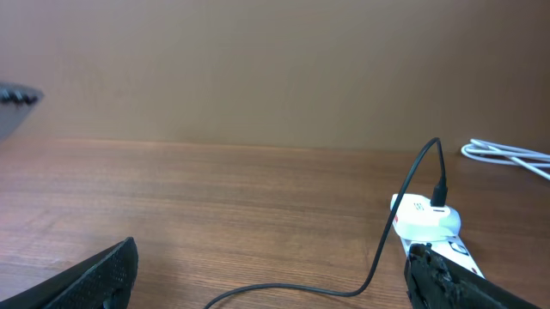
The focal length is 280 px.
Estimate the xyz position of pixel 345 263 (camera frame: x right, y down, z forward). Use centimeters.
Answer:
(8.7, 13.1, 33.2)

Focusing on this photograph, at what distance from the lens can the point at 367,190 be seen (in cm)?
47.9

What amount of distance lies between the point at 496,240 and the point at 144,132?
0.71 metres

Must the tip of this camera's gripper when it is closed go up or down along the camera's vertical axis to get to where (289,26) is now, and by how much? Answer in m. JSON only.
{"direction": "up", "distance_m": 0.281}

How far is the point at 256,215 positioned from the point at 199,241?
0.301ft

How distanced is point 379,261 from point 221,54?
476 mm

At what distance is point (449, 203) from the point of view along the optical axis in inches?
17.34

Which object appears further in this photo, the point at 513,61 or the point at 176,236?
the point at 513,61

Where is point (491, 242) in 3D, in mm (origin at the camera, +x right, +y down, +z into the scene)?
(286, 116, 360)

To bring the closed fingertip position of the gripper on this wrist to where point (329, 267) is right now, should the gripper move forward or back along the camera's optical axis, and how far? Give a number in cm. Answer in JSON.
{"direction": "forward", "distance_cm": 23.2}

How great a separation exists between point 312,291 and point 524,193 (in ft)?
1.39

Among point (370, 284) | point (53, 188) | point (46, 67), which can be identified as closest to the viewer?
point (370, 284)

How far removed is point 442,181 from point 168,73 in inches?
21.78

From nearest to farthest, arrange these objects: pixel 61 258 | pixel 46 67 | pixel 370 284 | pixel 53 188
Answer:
pixel 370 284, pixel 61 258, pixel 53 188, pixel 46 67

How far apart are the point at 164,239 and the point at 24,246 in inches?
7.17

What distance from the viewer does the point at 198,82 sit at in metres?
0.61

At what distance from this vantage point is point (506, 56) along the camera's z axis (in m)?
0.51

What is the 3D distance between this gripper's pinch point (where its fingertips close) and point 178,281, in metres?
0.26

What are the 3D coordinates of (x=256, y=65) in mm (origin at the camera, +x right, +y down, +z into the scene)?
(-33, -182, 577)

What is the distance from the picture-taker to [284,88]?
0.59 metres

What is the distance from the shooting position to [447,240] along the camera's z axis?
322 mm

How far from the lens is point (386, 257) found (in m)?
0.34

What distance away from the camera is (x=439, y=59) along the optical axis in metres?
0.53

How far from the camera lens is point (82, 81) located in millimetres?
644

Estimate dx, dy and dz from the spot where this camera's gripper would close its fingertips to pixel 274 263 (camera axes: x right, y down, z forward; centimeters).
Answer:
(0.3, 9.7, 23.8)

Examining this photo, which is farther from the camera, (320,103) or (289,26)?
(320,103)

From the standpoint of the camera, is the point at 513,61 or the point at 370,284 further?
the point at 513,61
